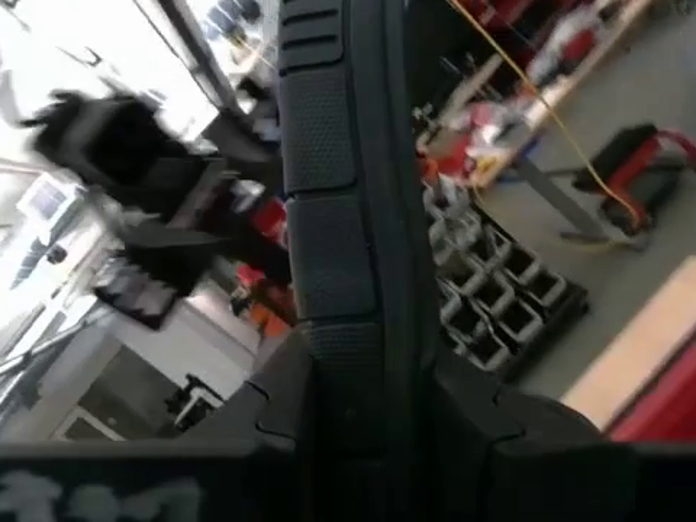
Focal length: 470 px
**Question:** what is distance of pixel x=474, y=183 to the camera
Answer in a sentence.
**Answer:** The camera sees pixel x=474, y=183 at a depth of 2175 mm.

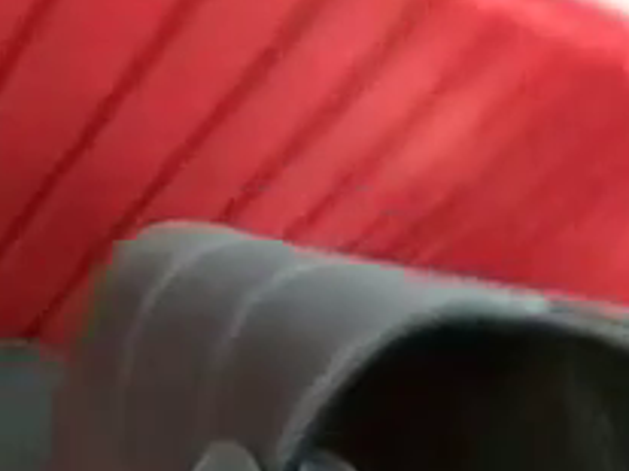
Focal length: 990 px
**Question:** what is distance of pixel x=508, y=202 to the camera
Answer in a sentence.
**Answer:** The camera sees pixel x=508, y=202 at a depth of 405 mm.

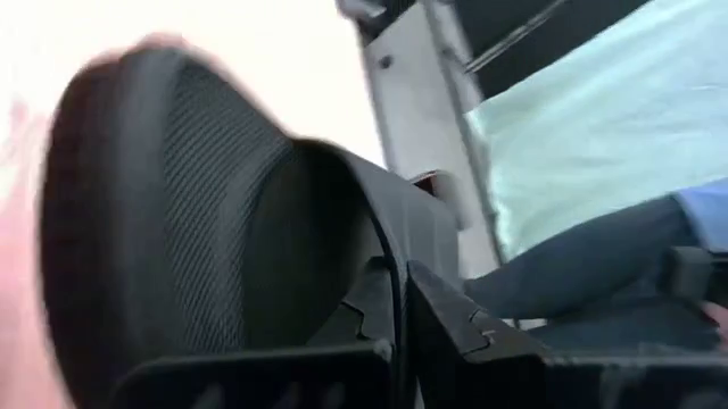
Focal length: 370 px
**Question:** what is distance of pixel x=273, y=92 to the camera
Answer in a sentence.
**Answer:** The camera sees pixel x=273, y=92 at a depth of 264 mm.

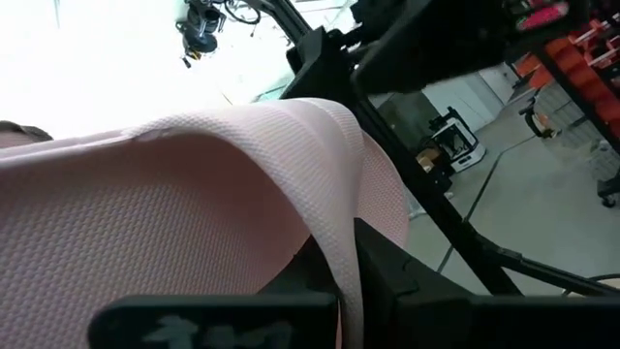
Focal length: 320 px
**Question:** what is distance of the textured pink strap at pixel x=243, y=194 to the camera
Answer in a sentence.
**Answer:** The camera sees the textured pink strap at pixel x=243, y=194 at a depth of 118 mm.

